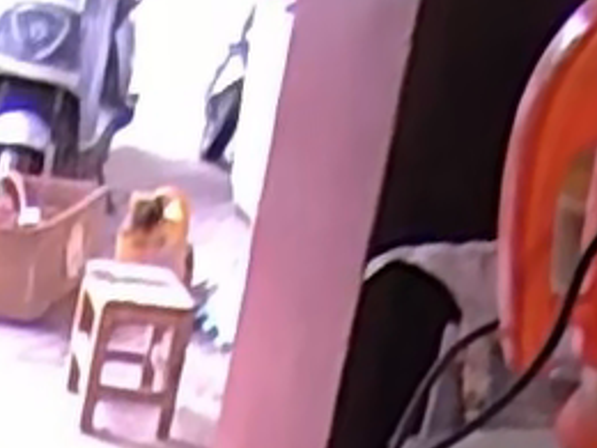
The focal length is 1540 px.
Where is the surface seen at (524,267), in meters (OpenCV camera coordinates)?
(0.127, 0.024, 0.859)

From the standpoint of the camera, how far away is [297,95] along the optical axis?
6.763 ft

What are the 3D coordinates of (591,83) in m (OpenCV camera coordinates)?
(0.155, -0.074, 0.814)

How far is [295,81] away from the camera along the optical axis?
6.796ft

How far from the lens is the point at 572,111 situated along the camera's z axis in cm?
82.1

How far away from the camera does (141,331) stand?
2941 mm

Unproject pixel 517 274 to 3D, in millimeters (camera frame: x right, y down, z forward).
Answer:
(123, 28, 864)

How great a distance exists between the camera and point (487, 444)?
2.816 ft

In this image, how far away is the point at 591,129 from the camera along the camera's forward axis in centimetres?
82.4

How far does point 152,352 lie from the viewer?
2.93 meters

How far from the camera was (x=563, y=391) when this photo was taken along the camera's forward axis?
0.97m

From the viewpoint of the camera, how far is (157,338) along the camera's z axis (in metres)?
2.91
